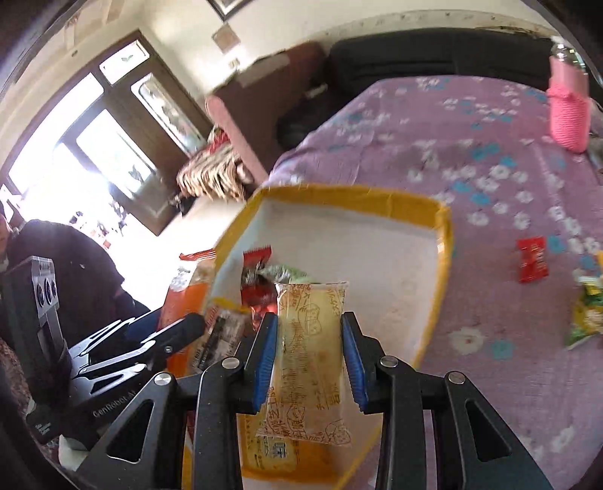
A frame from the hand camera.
**Question:** the depth at the spot at pixel (329, 112)?
**Answer:** 114.6 cm.

**Question:** Tell me whether the spot at pixel (481, 305) is closer to the camera than the spot at pixel (296, 348).
**Answer:** Nope.

**Question:** need distance the spot at pixel (321, 99) to the spot at pixel (464, 217)
**Answer:** 138.0 cm.

**Question:** Could you estimate how far the spot at pixel (228, 306) is from the camera?
**Answer:** 22.7 cm.

